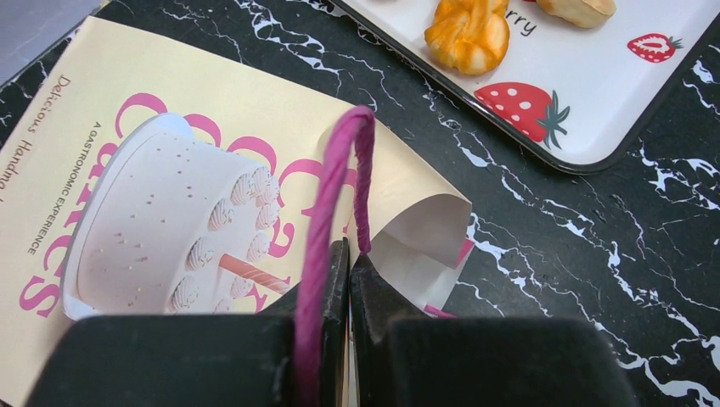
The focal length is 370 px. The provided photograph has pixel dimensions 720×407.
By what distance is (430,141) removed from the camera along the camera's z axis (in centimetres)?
32.1

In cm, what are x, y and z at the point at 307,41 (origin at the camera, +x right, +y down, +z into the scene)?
(-4.3, -15.6, 34.3)

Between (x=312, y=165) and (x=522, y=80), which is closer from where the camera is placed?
(x=312, y=165)

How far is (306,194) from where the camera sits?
0.587 ft

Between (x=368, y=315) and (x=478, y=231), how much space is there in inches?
9.83

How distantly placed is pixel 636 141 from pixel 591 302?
0.148 m

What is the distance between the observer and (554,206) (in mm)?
308

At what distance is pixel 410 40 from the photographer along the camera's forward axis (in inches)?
13.12

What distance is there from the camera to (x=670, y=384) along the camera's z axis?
0.280 metres

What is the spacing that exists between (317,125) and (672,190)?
1.033ft

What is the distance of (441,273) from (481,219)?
0.062 m

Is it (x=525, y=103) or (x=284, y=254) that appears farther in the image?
(x=525, y=103)

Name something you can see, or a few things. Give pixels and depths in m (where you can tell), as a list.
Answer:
- bag (212, 111)
- pink handle (334, 166)
- table (594, 255): 0.299 m
- tray (594, 111): 0.319 m

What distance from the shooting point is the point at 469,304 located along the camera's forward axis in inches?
11.59

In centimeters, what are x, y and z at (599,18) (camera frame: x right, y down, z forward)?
(21.5, -16.5, 31.5)

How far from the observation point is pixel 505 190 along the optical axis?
312 mm

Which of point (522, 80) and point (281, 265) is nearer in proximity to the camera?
point (281, 265)

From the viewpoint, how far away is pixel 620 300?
0.292 meters
